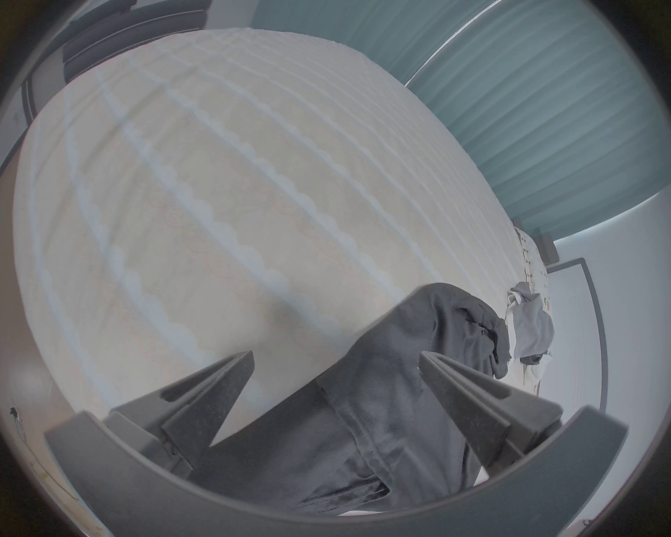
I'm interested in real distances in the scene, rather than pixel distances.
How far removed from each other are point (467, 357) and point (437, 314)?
10.6cm

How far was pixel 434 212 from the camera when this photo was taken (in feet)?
0.958

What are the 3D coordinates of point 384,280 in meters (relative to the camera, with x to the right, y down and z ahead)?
(0.053, 0.014, 0.191)

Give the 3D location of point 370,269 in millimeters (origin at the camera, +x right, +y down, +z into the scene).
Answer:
(37, 1, 187)

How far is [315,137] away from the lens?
0.206 m

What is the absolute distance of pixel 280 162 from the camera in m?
0.171

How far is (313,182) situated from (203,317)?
0.531 feet

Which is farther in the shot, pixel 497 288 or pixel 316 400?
pixel 497 288

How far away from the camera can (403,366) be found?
16.4 cm

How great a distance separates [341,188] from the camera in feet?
0.654

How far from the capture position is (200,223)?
0.122 metres

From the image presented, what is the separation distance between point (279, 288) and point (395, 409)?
0.531 ft

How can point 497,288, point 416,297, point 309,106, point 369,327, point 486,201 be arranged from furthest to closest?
point 486,201, point 497,288, point 309,106, point 416,297, point 369,327

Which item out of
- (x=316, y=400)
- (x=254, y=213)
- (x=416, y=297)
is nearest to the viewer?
(x=316, y=400)

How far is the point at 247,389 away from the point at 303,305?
0.254 ft

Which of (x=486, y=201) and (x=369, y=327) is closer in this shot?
(x=369, y=327)

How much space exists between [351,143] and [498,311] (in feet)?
1.595

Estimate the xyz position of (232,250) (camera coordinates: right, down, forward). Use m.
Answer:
(-0.079, -0.014, 0.130)

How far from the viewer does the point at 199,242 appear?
11.8 cm

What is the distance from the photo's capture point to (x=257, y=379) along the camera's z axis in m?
0.113

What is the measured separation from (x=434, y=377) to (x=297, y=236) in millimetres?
143

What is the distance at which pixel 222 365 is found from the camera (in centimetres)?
7.2

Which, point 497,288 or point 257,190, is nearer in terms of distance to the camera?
point 257,190
